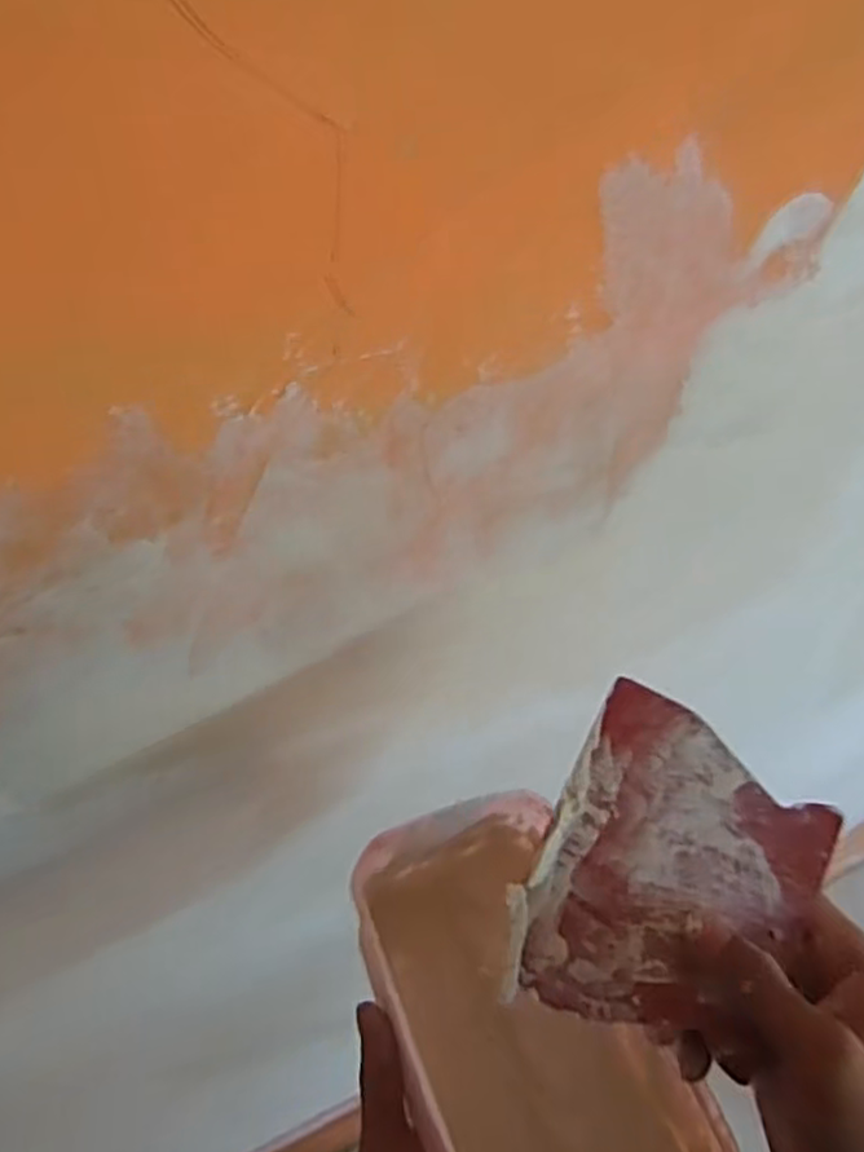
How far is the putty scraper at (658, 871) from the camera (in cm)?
32.6
